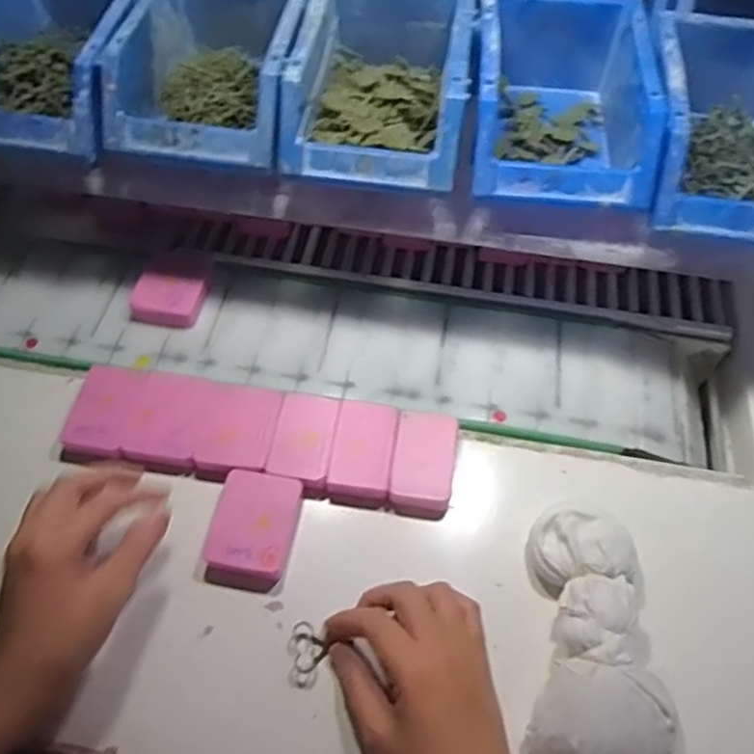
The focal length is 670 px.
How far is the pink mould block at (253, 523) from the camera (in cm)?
46.1
